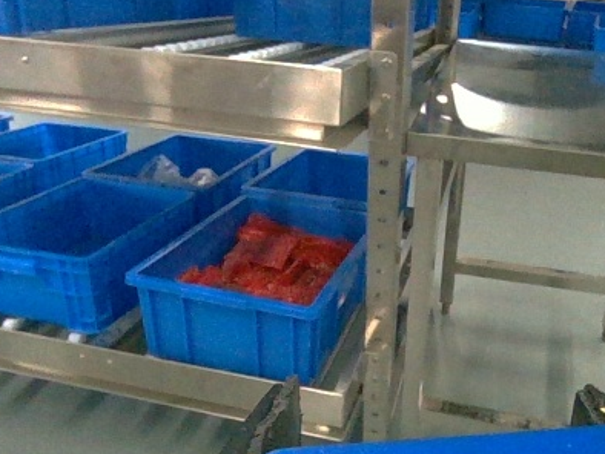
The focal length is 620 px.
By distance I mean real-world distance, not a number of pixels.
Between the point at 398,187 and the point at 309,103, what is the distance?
22.7 cm

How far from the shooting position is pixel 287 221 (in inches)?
57.99

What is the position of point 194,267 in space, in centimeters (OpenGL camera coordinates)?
(-21.4, -8.4, -127.8)

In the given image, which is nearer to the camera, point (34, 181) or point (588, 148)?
point (588, 148)

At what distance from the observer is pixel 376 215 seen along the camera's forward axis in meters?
0.97

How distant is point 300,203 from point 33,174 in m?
0.74

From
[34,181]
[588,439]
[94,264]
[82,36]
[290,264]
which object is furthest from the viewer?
[34,181]

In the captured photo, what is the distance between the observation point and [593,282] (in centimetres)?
158.1

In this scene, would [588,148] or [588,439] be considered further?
[588,148]

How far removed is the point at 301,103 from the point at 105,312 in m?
0.66

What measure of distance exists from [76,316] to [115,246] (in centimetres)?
15.1

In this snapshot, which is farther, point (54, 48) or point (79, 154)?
point (79, 154)

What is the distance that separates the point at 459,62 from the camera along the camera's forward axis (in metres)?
1.28

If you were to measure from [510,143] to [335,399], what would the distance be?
0.50 metres

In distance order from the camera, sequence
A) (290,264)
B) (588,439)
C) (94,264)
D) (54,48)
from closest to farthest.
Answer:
(588,439) < (54,48) < (94,264) < (290,264)

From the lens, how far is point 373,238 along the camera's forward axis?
996 mm

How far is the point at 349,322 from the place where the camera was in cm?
122.5

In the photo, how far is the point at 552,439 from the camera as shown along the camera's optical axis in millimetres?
65

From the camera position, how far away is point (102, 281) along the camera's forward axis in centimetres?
120.6

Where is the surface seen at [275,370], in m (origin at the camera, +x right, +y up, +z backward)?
(-0.046, -0.249, -1.073)

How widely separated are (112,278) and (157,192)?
1.186 feet

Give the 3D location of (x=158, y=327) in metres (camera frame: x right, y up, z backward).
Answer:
(-0.251, -0.180, -1.128)

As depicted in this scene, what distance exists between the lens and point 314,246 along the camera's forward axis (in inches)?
53.77
